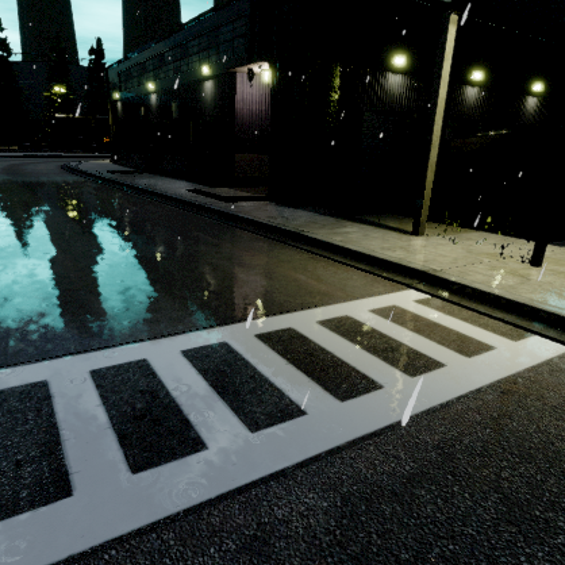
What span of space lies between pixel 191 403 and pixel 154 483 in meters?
1.09

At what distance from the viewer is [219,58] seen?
20.5 m

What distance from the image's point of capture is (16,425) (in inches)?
151

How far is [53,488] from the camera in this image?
316cm

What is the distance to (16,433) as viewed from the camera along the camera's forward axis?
374 centimetres

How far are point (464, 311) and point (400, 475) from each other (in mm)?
4381

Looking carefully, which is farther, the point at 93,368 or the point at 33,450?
the point at 93,368

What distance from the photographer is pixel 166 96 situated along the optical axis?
26.6 metres

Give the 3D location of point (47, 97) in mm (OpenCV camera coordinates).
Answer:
(-35768, -27987, 66471)

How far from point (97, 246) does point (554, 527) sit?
10063mm

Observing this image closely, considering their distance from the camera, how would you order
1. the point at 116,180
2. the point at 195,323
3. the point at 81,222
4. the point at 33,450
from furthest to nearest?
the point at 116,180 → the point at 81,222 → the point at 195,323 → the point at 33,450

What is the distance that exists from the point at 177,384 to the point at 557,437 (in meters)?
3.77

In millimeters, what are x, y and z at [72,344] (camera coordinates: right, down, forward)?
(-2657, 784, 5412)

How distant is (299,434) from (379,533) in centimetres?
116

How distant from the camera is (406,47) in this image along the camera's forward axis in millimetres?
17424

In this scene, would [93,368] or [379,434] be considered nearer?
[379,434]

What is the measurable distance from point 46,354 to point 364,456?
12.7 feet

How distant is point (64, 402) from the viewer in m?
4.22

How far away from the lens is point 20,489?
3133mm

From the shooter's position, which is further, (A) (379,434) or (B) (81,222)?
(B) (81,222)

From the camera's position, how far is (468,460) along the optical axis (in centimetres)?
367

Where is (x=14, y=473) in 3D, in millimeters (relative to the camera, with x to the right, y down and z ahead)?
(-2081, 1486, 3284)

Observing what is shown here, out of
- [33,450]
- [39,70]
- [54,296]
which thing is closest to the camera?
[33,450]
